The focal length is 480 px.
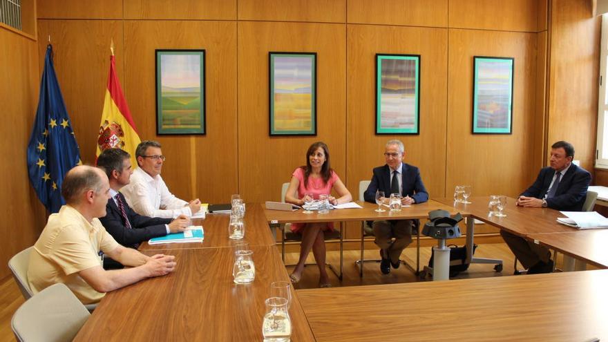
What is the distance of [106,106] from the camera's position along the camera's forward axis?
4926mm

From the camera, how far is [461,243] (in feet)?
19.6

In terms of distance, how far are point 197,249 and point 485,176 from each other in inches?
173

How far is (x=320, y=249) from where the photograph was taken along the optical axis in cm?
450

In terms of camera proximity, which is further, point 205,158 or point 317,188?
point 205,158

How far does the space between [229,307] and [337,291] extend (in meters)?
0.48

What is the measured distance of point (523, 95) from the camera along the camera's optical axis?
19.9 ft

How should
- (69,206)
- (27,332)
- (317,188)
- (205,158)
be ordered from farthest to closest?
1. (205,158)
2. (317,188)
3. (69,206)
4. (27,332)

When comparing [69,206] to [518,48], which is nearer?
[69,206]

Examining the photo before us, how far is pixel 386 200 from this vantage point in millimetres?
4039

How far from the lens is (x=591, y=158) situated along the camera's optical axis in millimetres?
6000

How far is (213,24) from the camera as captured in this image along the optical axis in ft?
17.5

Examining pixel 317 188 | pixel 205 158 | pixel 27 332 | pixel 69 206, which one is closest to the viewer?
pixel 27 332

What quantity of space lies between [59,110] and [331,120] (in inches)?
115

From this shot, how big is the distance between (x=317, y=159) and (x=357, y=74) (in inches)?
62.8

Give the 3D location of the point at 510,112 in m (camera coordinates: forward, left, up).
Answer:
(6.04, -2.60, 0.73)

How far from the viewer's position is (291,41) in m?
5.47

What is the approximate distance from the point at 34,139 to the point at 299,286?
300cm

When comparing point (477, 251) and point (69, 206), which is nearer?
point (69, 206)

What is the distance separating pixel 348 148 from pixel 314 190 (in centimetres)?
125

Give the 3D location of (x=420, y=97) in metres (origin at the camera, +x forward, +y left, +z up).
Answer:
(5.79, -1.40, 0.89)

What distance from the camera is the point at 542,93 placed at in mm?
5930

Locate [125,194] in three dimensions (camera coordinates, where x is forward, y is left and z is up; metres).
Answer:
(3.57, 1.33, -0.17)
